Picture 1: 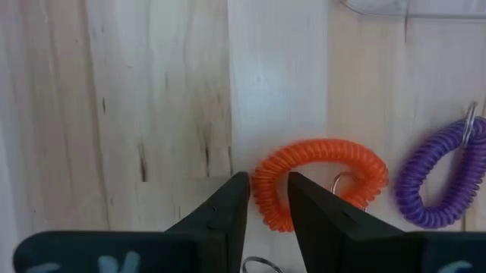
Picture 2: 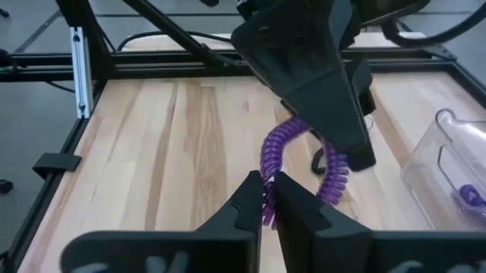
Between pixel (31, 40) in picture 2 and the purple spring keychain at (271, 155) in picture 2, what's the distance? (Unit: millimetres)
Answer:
2890
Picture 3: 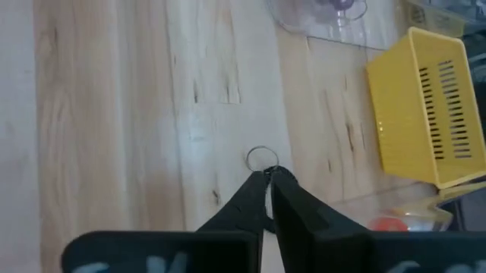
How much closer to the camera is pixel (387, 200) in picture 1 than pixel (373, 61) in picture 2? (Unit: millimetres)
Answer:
421
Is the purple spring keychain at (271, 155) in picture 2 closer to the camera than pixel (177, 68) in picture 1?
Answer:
no
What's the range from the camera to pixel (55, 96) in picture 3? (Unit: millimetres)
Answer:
141
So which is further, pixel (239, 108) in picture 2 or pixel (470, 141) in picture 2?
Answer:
pixel (239, 108) in picture 2
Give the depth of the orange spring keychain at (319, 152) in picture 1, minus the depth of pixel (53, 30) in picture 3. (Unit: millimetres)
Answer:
-50
